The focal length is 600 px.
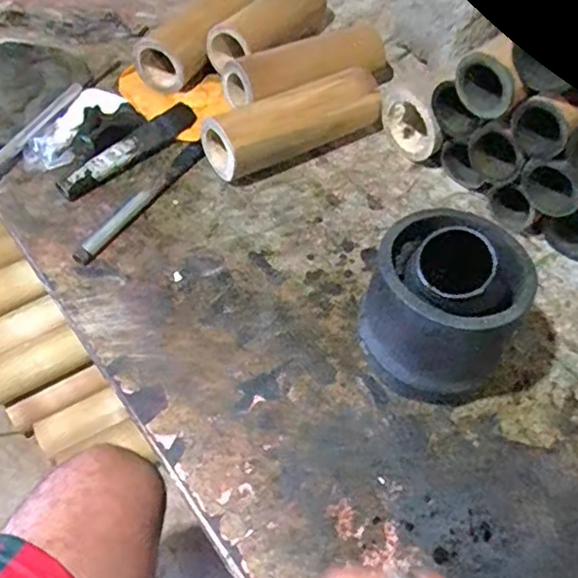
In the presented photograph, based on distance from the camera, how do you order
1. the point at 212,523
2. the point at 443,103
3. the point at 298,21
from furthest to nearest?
the point at 298,21
the point at 443,103
the point at 212,523

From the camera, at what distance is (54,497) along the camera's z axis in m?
0.490

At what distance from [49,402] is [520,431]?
0.747m

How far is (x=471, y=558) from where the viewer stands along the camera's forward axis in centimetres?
38.2

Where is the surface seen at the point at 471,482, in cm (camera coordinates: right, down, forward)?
(12.5, 13.3, 41.0)

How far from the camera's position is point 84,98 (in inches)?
23.81

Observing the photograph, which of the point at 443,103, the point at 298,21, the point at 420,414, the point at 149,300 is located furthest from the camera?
the point at 298,21

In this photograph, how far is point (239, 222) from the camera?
1.766ft

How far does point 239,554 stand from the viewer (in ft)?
1.228

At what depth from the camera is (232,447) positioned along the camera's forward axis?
0.415 meters

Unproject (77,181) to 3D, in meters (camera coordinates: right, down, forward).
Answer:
(-0.194, -0.098, 0.550)

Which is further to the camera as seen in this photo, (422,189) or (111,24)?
(111,24)

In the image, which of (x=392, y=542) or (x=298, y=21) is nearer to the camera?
(x=392, y=542)

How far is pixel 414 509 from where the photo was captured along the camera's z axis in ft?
1.305

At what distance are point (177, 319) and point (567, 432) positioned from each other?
0.305 m

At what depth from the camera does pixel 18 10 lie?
0.725 metres

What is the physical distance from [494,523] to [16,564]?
33.6 cm

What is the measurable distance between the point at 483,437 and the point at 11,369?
0.719 metres

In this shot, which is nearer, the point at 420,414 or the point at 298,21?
the point at 420,414

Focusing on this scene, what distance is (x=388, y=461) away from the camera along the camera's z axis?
1.367 ft

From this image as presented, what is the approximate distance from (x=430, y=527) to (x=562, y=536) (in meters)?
0.087

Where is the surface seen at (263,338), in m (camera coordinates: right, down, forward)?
(-0.020, 0.039, 0.469)

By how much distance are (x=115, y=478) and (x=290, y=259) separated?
0.778ft
